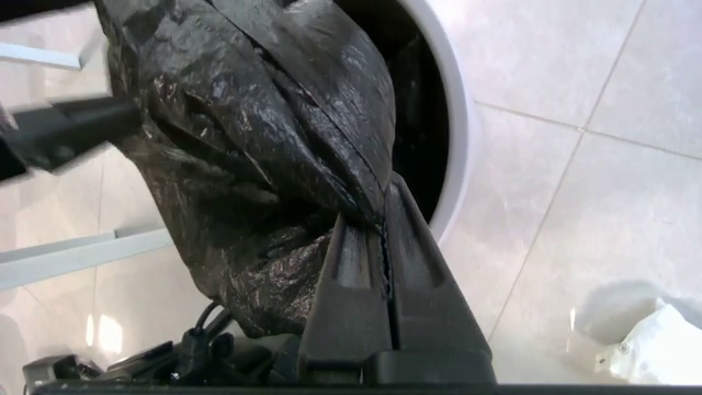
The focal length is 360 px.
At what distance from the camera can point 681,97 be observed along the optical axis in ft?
1.300

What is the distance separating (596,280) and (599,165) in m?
0.145

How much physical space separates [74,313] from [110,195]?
0.436m

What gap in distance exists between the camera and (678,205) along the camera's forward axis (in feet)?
1.317

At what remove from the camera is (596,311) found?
1.451 feet

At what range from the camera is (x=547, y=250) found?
1.521 feet

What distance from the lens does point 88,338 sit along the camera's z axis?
1.044m

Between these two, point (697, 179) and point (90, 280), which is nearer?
point (697, 179)

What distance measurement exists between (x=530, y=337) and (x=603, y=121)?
296mm

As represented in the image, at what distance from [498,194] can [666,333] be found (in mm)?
241

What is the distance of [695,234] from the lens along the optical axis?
15.57 inches

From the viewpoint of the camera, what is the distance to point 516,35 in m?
0.442

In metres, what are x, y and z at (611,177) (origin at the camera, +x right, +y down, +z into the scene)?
(0.323, -0.025, 0.428)

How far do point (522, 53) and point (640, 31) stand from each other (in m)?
0.126

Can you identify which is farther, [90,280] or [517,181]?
[90,280]

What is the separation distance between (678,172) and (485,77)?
9.66 inches

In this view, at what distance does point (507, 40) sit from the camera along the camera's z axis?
0.445 m

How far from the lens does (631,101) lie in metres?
0.416

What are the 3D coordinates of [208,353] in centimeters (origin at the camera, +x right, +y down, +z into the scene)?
(-16.6, 18.6, 41.8)

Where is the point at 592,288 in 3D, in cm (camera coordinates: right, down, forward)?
(31.1, 11.4, 44.3)
